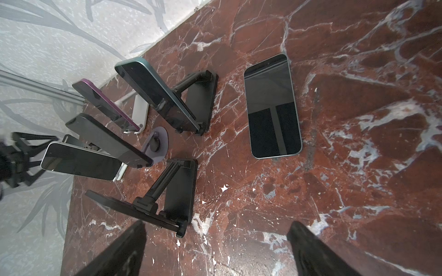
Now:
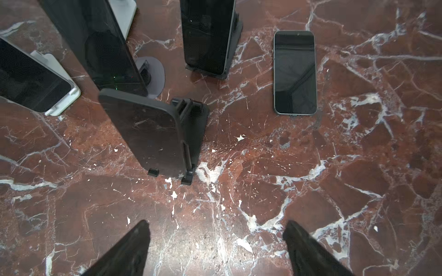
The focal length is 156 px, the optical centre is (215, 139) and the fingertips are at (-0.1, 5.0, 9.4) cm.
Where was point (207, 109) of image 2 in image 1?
[196, 163]
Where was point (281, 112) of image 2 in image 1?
[258, 157]
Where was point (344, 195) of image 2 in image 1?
[367, 271]
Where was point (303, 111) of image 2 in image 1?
[282, 151]
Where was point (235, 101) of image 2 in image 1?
[217, 151]
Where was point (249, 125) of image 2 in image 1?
[231, 174]
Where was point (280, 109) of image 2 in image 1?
[257, 153]
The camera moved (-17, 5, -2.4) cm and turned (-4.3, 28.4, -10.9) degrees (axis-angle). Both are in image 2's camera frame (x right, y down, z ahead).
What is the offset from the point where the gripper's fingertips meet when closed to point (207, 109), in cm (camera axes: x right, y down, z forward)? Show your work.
Same point in image 1: (196, 163)
Lens distortion: small
With the camera's turn undone = (196, 163) rotated by (4.3, -28.4, 10.9) degrees = (101, 142)
Disparity in x = 101 - 207 = -106 px
Pixels from centre = 101 - 215 = -114 px
Depth = (focal length × move right - pixels from centre × move ahead) / disparity = (156 × (-17) - (-114) × (-2.4)) / (-106) = (-2652 - 273.6) / (-106) = -2925.6 / (-106) = 27.6 cm
Right of the camera ≈ -1.3 cm
Down from the camera ≈ -4.8 cm
From the fingertips = (right, down, depth) - fingertips = (-1.3, -4.8, 27.6) - (-0.1, 5.0, 9.4) = (-1.2, -9.8, 18.2) cm
Is that point where the fingertips would close? no
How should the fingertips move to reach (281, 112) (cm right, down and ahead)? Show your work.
Same point in image 1: (258, 157)
Lens distortion: small
With the camera's turn undone = (258, 157) rotated by (4.3, -28.4, 10.9) degrees = (176, 145)
Disparity in x = 176 - 281 = -105 px
Pixels from centre = 176 - 215 = -39 px
Depth = (focal length × move right - pixels from centre × move ahead) / disparity = (156 × (-17) - (-39) × (-2.4)) / (-105) = (-2652 - 93.6) / (-105) = -2745.6 / (-105) = 26.1 cm
Right of the camera ≈ 11.1 cm
Down from the camera ≈ -4.1 cm
From the fingertips = (right, down, depth) - fingertips = (11.1, -4.1, 26.1) - (-0.1, 5.0, 9.4) = (11.2, -9.1, 16.7) cm
Is that point where the fingertips would close? no
